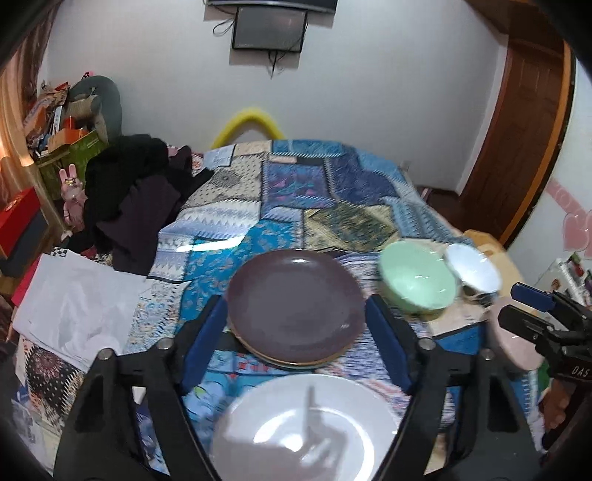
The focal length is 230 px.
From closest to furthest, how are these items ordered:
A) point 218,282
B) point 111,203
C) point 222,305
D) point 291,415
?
point 222,305 → point 291,415 → point 218,282 → point 111,203

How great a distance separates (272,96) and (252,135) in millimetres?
288

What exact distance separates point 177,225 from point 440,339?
538 millimetres

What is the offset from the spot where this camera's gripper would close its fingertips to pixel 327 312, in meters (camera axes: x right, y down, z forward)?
(0.042, 0.066, 0.168)

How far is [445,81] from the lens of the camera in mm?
1186

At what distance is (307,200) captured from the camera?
0.527 meters

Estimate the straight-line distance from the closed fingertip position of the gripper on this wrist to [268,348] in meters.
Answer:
0.153

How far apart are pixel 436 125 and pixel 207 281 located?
6.621ft

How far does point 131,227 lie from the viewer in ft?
1.328

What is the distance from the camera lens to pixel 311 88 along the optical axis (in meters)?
1.197

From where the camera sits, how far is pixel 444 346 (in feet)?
0.808

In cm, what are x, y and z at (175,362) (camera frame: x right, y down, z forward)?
(-4.4, 4.5, 6.5)

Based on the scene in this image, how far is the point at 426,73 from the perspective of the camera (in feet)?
3.757

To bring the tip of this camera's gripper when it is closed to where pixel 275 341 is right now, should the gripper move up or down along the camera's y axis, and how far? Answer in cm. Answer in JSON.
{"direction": "down", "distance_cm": 9.0}

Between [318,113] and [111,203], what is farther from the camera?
[318,113]

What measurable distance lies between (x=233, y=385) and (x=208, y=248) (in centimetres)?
31.9

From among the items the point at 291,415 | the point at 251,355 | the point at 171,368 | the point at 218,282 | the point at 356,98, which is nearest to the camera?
the point at 171,368

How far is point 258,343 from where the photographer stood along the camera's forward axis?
0.250 metres

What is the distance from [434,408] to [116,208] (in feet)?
1.981

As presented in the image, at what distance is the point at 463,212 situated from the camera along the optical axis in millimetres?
1841

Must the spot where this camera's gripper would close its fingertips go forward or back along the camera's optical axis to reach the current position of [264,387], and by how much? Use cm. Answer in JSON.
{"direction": "forward", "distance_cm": 7.3}

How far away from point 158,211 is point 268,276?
337 mm

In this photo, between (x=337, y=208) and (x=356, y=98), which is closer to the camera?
(x=337, y=208)

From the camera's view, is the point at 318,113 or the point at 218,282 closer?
the point at 218,282

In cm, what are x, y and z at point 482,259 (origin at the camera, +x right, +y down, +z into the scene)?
(40.5, 4.5, 37.3)

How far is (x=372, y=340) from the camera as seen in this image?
267 millimetres

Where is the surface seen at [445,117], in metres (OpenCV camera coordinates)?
(1.265, -1.034, 1.419)
